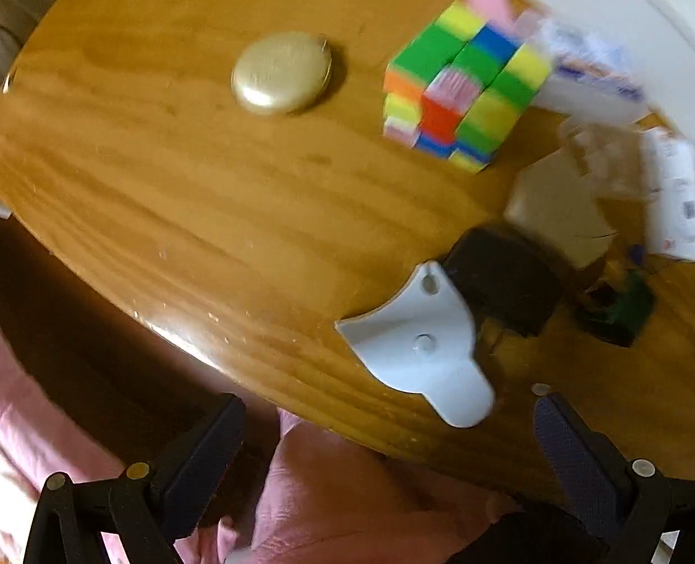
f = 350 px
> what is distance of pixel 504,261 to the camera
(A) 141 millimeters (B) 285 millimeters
A
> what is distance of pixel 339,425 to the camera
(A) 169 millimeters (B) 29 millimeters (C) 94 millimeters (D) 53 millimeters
A
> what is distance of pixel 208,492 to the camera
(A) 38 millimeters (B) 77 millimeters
B
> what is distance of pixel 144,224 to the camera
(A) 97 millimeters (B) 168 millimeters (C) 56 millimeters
B
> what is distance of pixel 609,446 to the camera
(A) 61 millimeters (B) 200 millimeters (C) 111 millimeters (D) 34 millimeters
A
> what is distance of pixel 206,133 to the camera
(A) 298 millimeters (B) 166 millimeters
B
